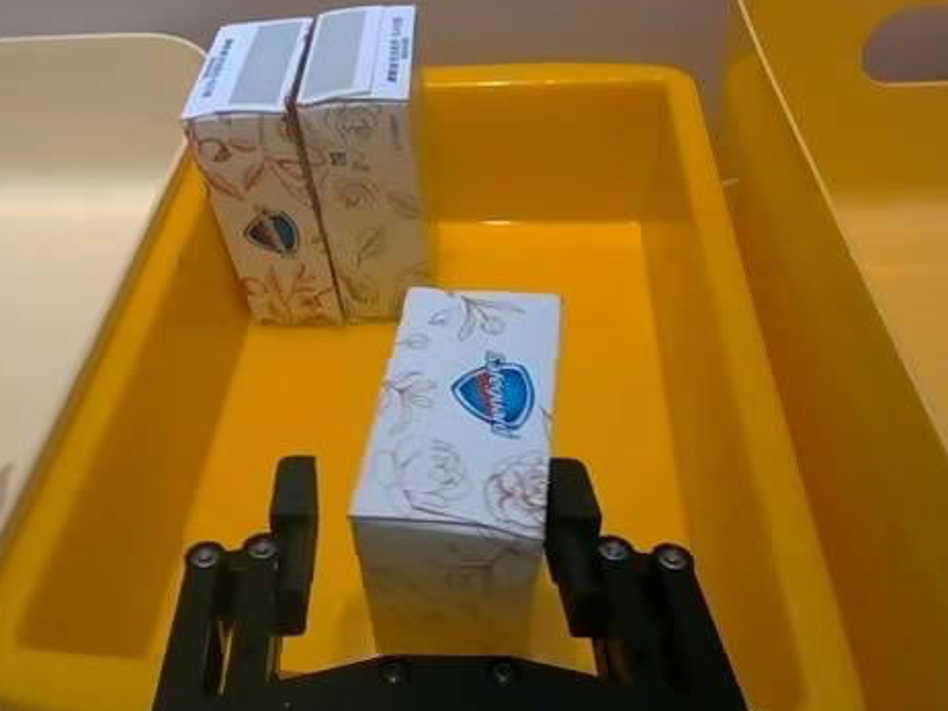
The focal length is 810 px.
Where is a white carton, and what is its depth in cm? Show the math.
Pixel: (449, 505)
Edges: (362, 466), (548, 480)
Size in the image = sqrt((548 - 362)**2 + (480 - 466)**2) = 187 px
Physical size ~ 3.5 cm
Distance from the camera = focal length * physical size / size in the image = 810 * 3.5 / 187 = 15.2 cm
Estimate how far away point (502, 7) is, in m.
0.32
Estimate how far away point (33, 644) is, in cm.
17.7
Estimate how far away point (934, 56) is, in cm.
29.7
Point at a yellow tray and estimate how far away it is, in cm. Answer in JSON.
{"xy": [572, 173], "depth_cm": 32.6}
